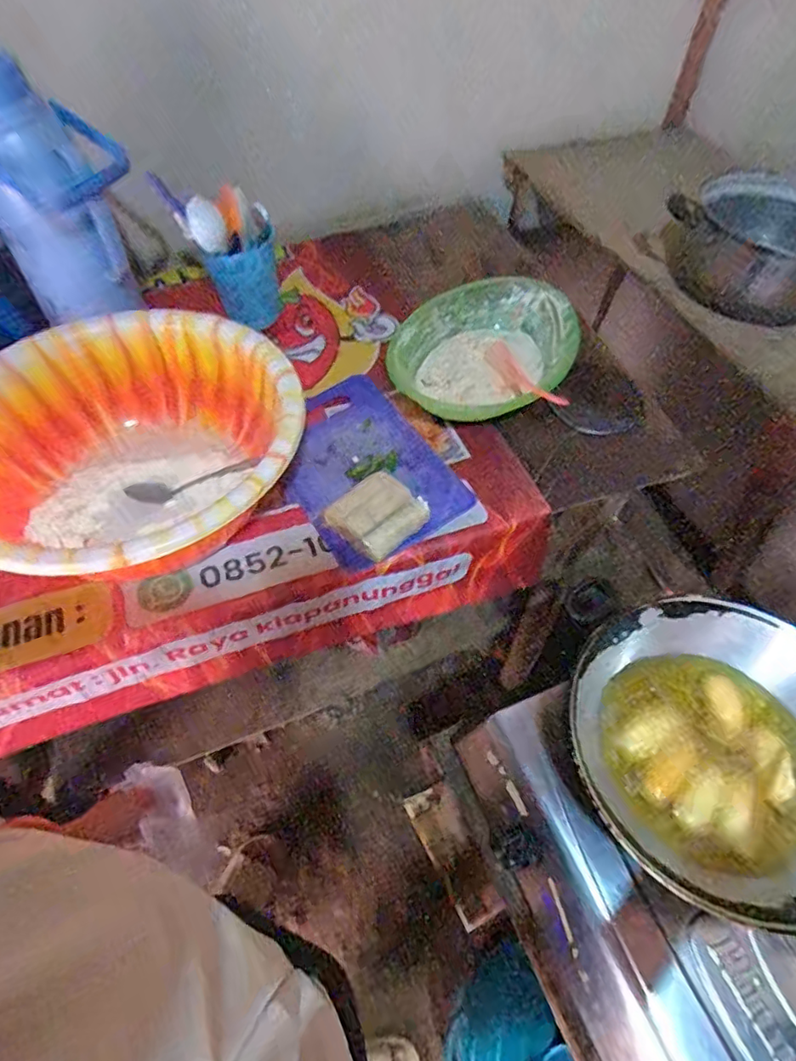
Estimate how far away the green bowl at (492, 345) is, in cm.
80.0
